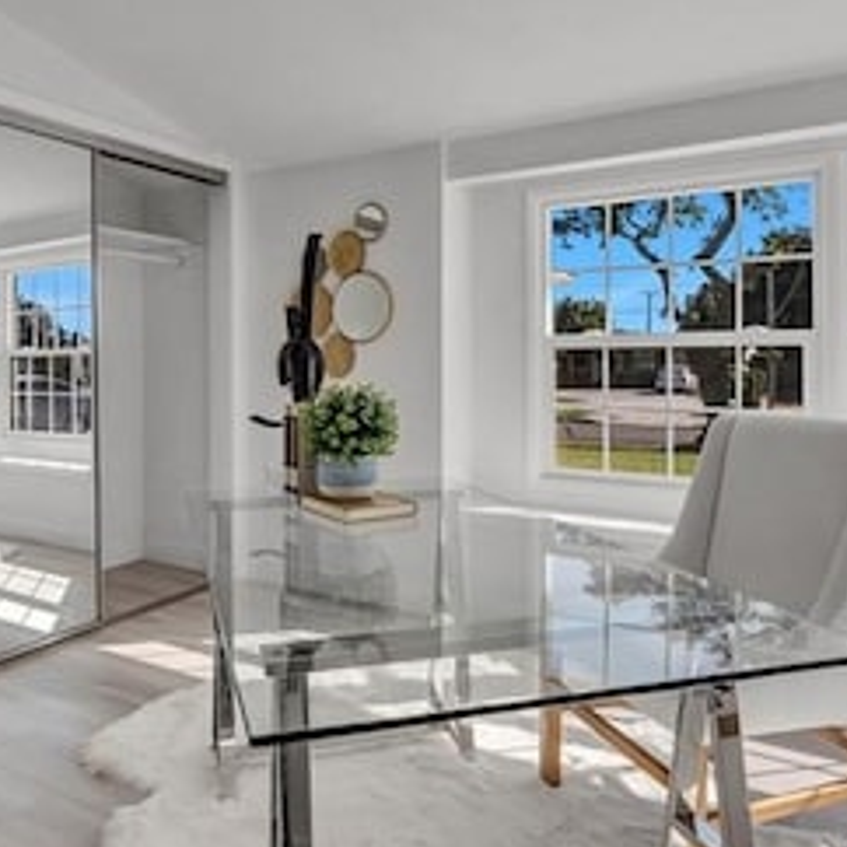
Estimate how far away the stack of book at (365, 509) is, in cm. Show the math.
Endpoints: (300, 508), (417, 506)
True size ~ 31.4 cm
Size in pixels = sqrt((417 - 300)**2 + (508 - 506)**2) = 117 px
Focal length ~ 840 px
Distance from the camera = focal length * true size / size in pixels = 840 * 31.4 / 117 = 225.4 cm
